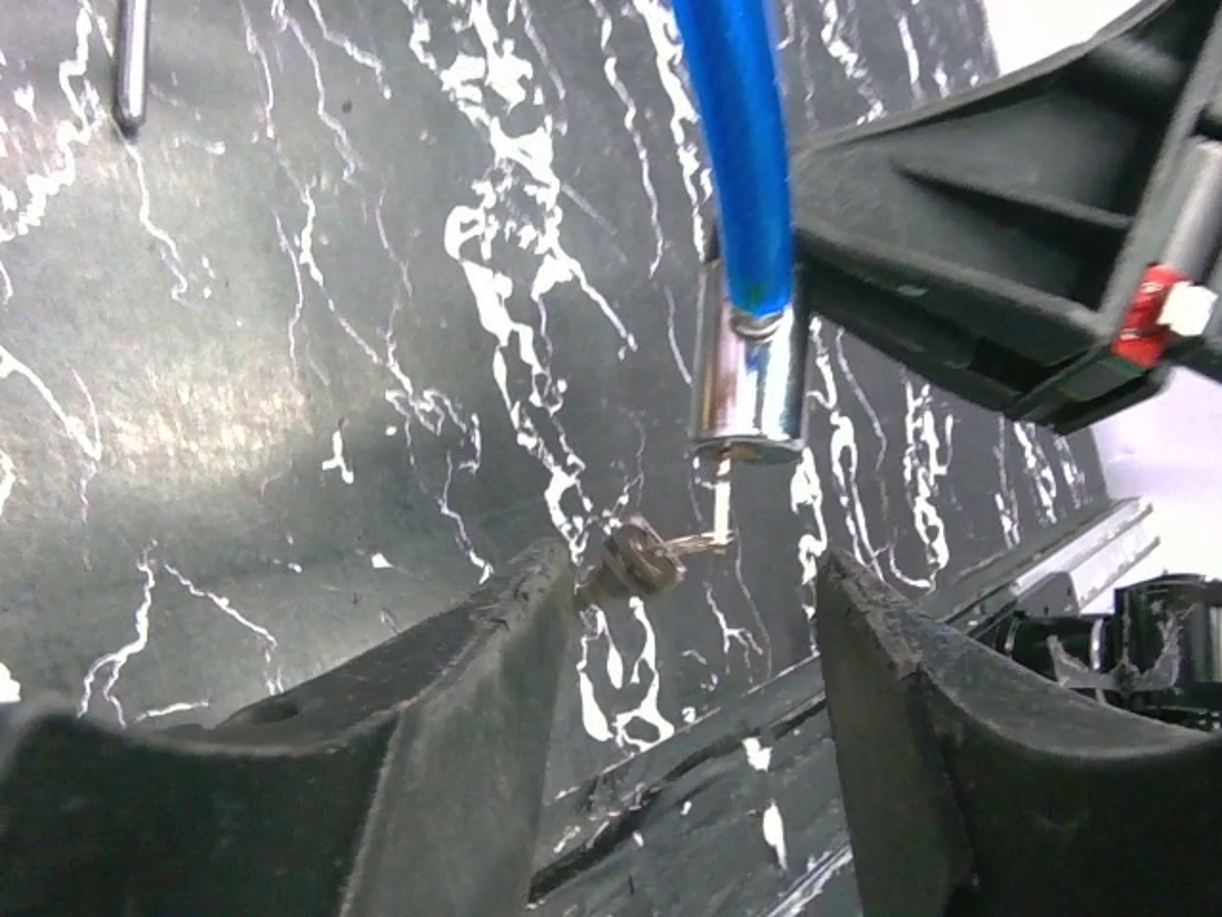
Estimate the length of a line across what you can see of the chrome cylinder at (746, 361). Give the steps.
Real size ≈ 2.2 cm
Edge pixels: (695, 358), (804, 366)
Apparent size = √((804 − 695)² + (366 − 358)²) = 109 px
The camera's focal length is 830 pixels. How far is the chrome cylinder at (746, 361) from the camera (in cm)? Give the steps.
Distance = focal length × real size / apparent size = 830 × 2.2 / 109 = 16.8 cm
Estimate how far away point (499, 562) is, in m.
0.291
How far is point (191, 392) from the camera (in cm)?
23.4
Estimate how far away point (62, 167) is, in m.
0.221
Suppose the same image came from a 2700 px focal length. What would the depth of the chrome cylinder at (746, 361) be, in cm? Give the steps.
Distance = focal length × real size / apparent size = 2700 × 2.2 / 109 = 54.5 cm
